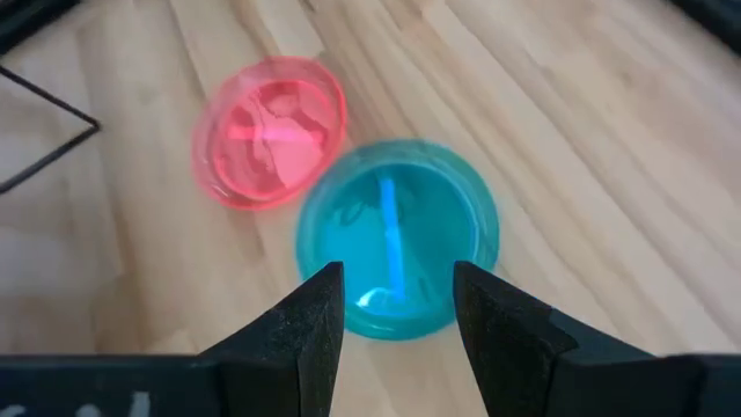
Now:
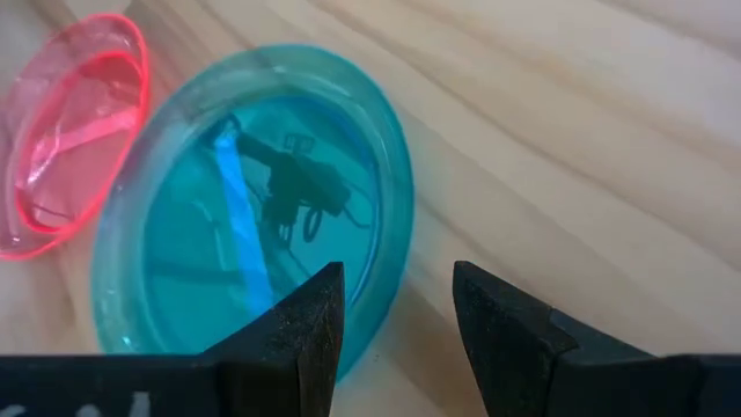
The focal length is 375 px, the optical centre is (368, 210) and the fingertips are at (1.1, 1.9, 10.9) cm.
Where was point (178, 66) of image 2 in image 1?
[365, 130]
